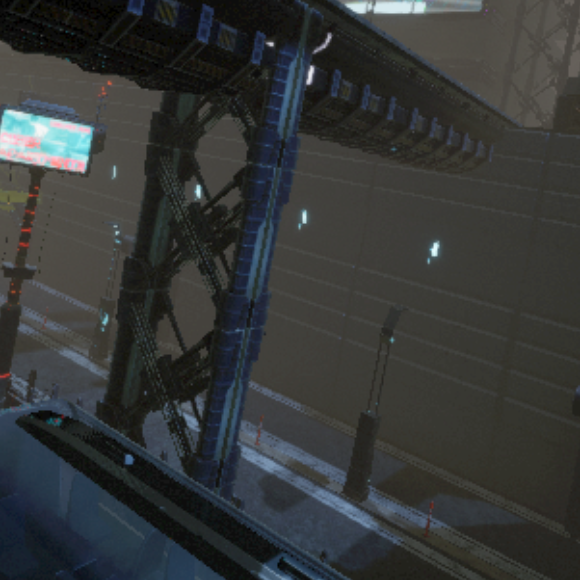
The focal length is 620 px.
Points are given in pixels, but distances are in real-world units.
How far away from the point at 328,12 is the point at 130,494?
8.50m

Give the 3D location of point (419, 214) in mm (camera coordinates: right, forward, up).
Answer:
(4705, 22911, 2920)

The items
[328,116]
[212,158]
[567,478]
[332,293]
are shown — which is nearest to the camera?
[328,116]

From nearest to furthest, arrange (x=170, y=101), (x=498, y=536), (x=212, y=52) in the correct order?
(x=212, y=52)
(x=170, y=101)
(x=498, y=536)

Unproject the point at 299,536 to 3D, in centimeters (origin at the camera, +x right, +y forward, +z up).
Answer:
(17, 1726, -600)

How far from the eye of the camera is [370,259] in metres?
24.3

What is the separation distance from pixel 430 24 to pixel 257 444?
2568cm

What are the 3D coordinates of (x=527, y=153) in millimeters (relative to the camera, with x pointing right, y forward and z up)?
(7916, 20732, 4714)

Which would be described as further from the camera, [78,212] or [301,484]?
[78,212]

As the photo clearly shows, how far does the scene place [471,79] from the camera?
33.3m

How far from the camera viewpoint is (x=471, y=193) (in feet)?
71.6

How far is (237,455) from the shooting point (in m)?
12.5

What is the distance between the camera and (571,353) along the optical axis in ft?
67.8

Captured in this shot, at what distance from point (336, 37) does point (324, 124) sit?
2460 millimetres

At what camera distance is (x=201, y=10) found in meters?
8.28

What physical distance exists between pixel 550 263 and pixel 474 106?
5.78 m

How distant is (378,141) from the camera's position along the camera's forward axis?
15595mm

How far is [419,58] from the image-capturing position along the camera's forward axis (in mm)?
13202

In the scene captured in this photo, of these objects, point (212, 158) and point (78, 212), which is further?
point (78, 212)

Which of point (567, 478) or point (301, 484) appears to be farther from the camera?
point (567, 478)

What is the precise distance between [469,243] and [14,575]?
17828 millimetres

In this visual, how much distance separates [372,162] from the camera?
23801 millimetres

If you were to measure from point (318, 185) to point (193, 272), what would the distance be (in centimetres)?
772
